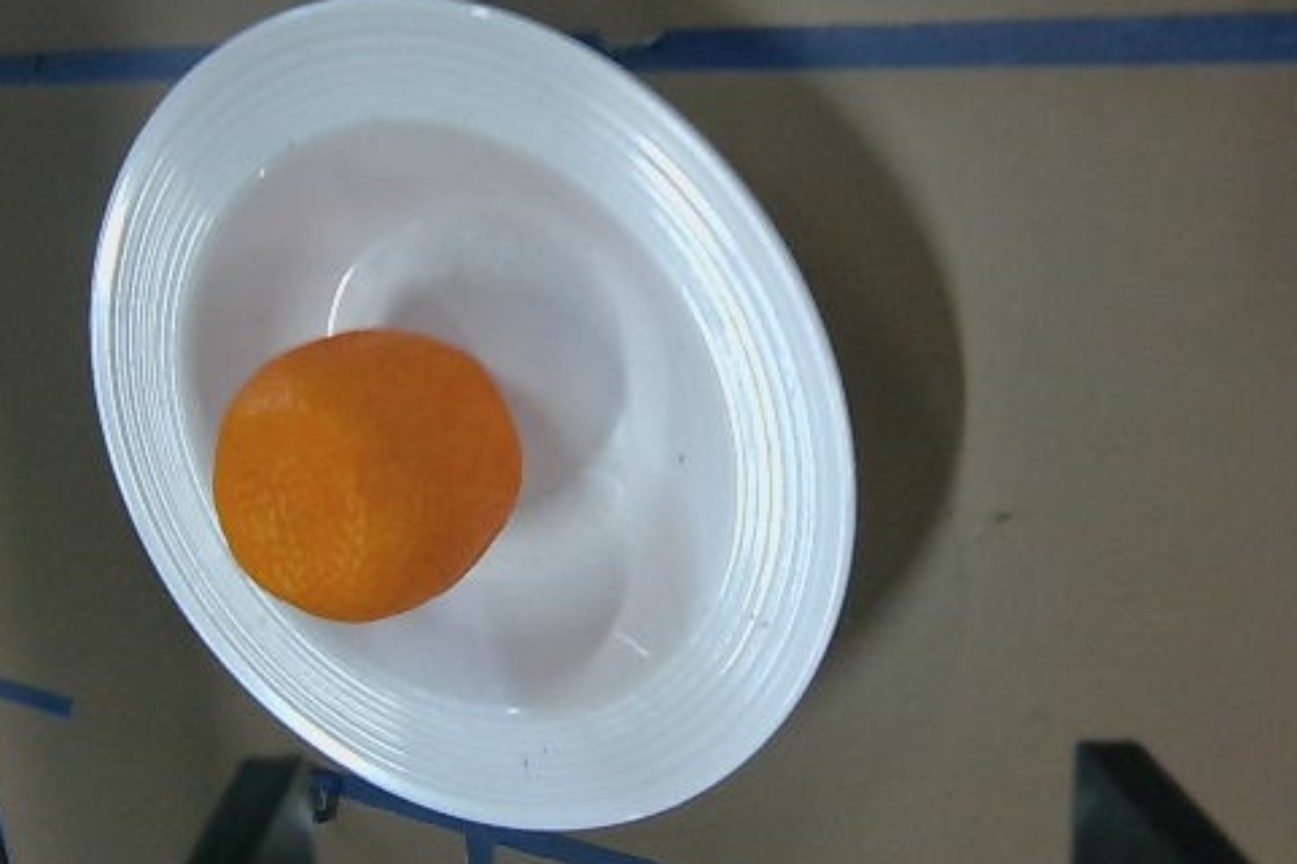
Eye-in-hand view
Question: The left gripper takes the orange located at (x=367, y=450) and the right gripper takes the white round plate located at (x=399, y=160), both held across their width. Which gripper is opened further, left arm or right arm?
a) left arm b) right arm
Answer: b

Question: With only a small cloth at hand, which would be harder to cover completely, the white round plate located at (x=399, y=160) or the orange located at (x=367, y=450)?
a) the white round plate b) the orange
Answer: a

